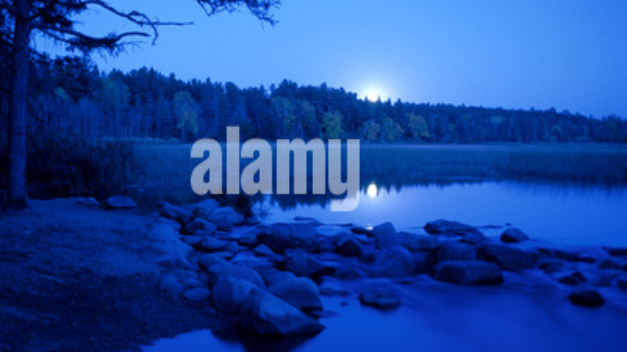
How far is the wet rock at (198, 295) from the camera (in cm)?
689.8
